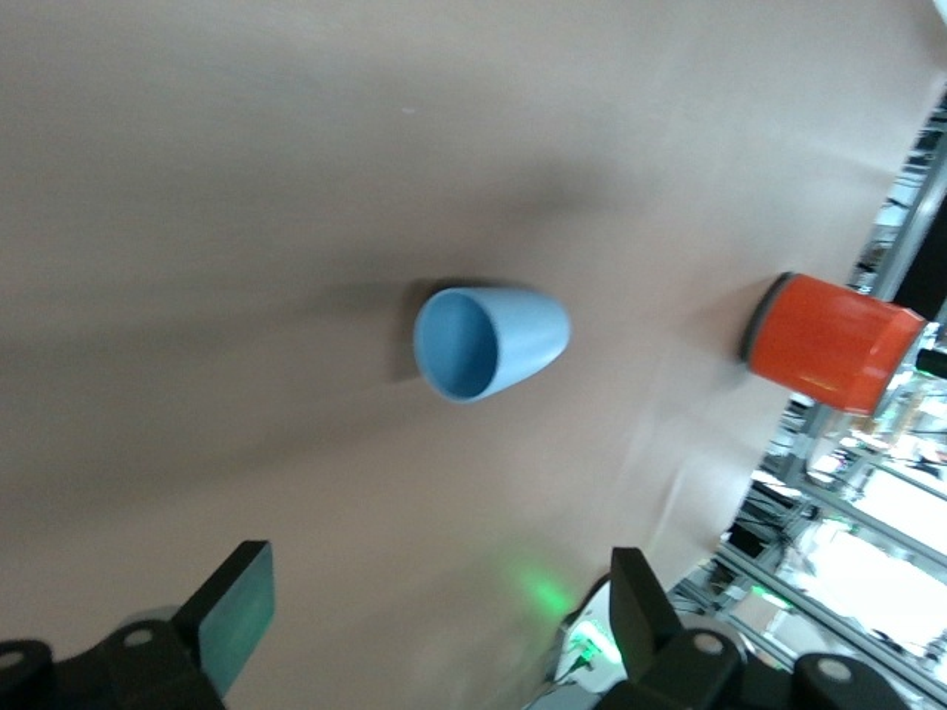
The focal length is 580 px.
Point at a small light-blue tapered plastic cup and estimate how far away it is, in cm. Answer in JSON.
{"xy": [462, 346], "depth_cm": 42.2}
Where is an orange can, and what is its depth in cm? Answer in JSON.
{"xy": [833, 343], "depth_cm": 82.8}
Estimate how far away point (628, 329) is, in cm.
63.2
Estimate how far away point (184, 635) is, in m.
0.12
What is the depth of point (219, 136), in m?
0.27
